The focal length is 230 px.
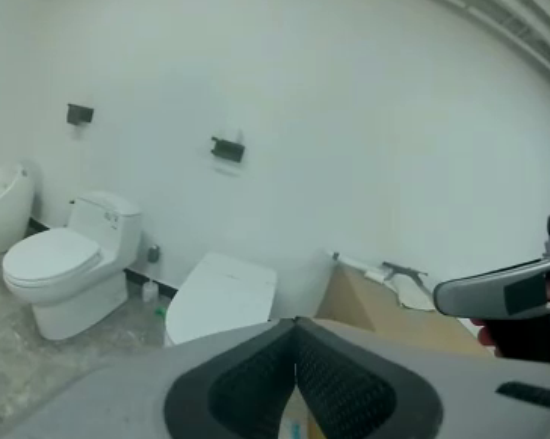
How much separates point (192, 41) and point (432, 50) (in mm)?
1489

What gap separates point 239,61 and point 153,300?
1591 millimetres

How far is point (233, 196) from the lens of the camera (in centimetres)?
130.1

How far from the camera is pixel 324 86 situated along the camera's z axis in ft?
3.71

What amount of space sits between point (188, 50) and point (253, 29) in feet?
1.35

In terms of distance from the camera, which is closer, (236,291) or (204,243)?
(236,291)

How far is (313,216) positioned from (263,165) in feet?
1.34

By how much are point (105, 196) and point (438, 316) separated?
1.81 meters

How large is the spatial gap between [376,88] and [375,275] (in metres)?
1.06

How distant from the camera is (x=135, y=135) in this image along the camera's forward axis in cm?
127.0

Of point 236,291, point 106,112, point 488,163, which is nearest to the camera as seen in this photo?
point 236,291

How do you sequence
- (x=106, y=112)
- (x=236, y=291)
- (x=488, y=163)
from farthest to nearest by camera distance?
1. (x=106, y=112)
2. (x=488, y=163)
3. (x=236, y=291)

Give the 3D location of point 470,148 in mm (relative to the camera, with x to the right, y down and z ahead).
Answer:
(1233, -441, 1115)

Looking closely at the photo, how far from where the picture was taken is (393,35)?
1.02m

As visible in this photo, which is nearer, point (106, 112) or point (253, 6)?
point (253, 6)

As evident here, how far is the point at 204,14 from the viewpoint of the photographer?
1.08 metres

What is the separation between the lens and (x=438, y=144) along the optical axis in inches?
44.63

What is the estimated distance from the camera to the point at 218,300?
2.947 feet

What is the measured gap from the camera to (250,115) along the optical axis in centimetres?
119.7

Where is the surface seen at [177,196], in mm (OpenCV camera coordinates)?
(-593, -134, 1327)

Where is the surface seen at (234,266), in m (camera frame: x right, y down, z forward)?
(-0.212, 0.249, 1.193)

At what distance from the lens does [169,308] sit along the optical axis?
2.514 feet

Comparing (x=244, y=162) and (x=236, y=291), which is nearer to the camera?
(x=236, y=291)
